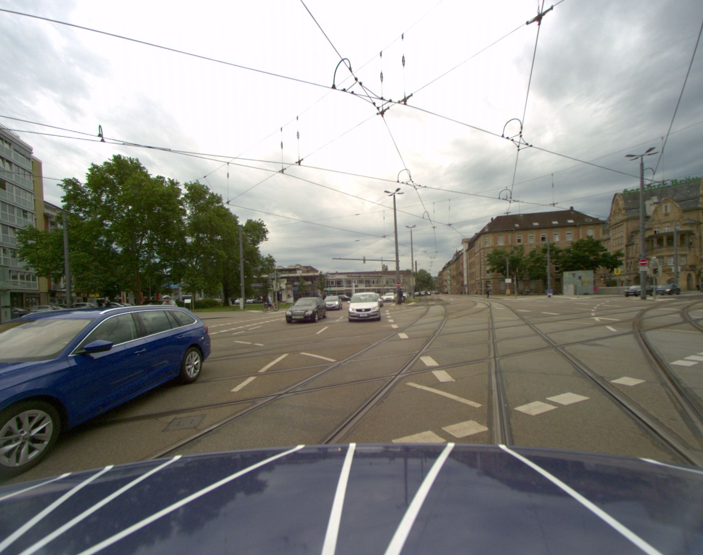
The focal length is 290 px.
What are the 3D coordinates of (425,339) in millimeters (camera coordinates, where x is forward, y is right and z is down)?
(9623, 2483, 2099)

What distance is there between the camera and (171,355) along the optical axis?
4722mm

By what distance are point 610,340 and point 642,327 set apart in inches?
135

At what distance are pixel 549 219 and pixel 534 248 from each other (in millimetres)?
14101

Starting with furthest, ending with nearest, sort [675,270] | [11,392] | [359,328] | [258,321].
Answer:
[675,270], [258,321], [359,328], [11,392]

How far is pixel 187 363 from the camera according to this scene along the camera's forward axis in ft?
16.8

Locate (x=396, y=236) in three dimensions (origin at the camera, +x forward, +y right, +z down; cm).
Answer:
(3578, 548, -487)

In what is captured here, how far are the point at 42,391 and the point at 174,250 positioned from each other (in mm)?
41280

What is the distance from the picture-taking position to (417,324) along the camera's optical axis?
45.3ft

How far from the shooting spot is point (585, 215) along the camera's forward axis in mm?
67030

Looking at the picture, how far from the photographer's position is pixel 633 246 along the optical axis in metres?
74.1

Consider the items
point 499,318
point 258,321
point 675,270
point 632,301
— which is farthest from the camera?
point 675,270

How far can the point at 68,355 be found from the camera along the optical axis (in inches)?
131

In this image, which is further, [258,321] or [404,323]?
[258,321]

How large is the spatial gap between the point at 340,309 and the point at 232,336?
17000 mm

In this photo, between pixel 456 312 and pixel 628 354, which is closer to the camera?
pixel 628 354

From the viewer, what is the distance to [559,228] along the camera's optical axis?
6751cm

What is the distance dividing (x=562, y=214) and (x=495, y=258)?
23.3 m

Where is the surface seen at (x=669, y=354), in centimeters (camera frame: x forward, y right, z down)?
(643, 719, 174)

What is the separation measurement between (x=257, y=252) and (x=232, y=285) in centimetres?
892

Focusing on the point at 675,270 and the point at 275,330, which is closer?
the point at 275,330

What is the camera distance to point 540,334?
381 inches

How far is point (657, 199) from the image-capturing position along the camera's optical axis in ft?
244
